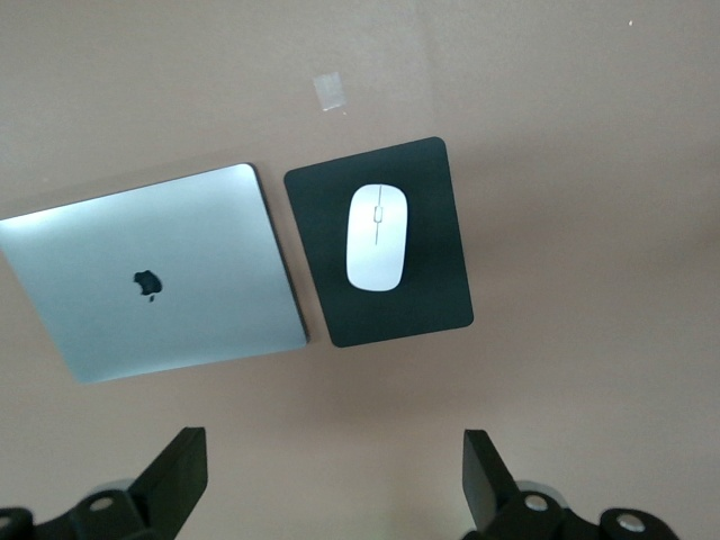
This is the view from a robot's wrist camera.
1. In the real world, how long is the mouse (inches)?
4.4
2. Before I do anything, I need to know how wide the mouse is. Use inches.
2.3
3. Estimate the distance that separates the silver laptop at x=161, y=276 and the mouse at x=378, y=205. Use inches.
9.9
